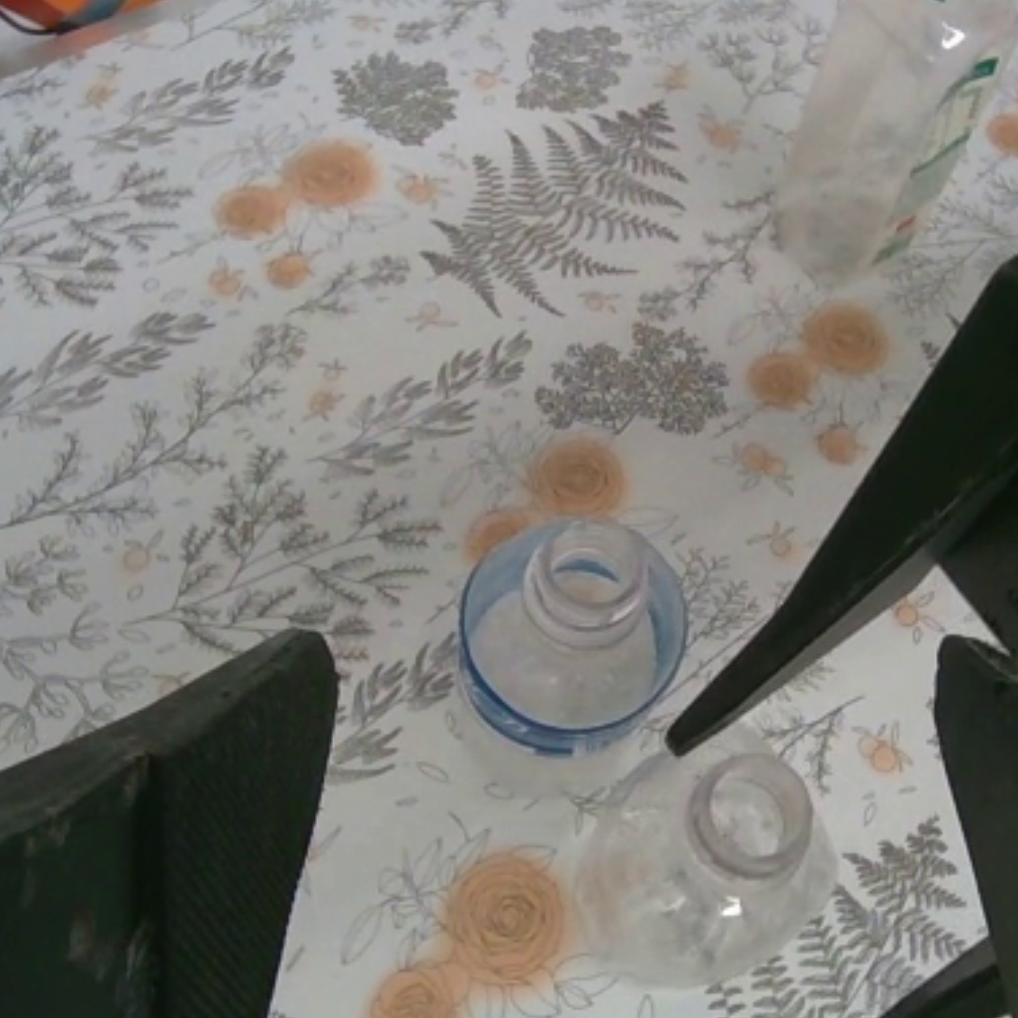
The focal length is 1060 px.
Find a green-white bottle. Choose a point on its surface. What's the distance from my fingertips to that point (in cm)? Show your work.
Where the fingertips would meet: pixel (630, 654), depth: about 14.9 cm
Green-white bottle: pixel (900, 90), depth: about 40.2 cm
Forward = object depth - fingertip depth = 40.2 - 14.9 = 25.3 cm
Right of the fingertips: about 10.5 cm
Down from the fingertips: about -18.3 cm
Distance = sqrt(forward^2 + right^2 + down^2) = sqrt(25.3^2 + 10.5^2 + (-18.3)^2) = 32.9 cm
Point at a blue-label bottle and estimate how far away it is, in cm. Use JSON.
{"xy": [571, 641], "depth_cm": 26.7}
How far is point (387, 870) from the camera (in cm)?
36.8
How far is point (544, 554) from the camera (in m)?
0.261
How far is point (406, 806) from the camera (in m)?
0.378
